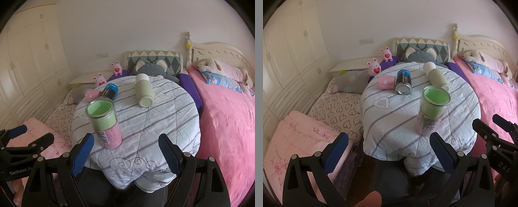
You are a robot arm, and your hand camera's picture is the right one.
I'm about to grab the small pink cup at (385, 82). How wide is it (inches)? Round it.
Roughly 3 in
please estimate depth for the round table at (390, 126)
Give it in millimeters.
Roughly 303 mm
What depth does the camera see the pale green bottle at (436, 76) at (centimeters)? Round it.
Roughly 37 cm
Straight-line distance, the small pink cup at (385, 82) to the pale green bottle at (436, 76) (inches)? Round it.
Roughly 8 in
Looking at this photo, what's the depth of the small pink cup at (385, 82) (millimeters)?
Roughly 394 mm
